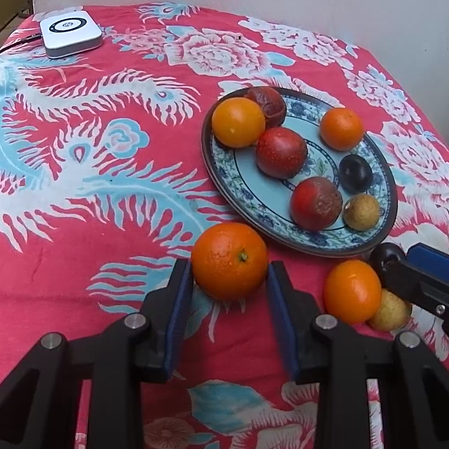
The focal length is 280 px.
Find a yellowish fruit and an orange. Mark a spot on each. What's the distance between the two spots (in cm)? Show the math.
Yellowish fruit: pixel (393, 313), depth ≈ 12.2 cm
Orange: pixel (229, 253), depth ≈ 10.9 cm
Offset in the image plane ≈ 9.7 cm
Depth offset = 12.2 − 10.9 = 1.3 cm
Total distance = √(offset in the image plane² + depth offset²) = √(9.7² + 1.3²) = 9.8 cm
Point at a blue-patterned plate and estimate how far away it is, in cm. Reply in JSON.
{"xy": [260, 197], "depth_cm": 16.6}
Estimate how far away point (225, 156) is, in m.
0.18
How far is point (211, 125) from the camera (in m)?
0.18
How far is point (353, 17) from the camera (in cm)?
36.9
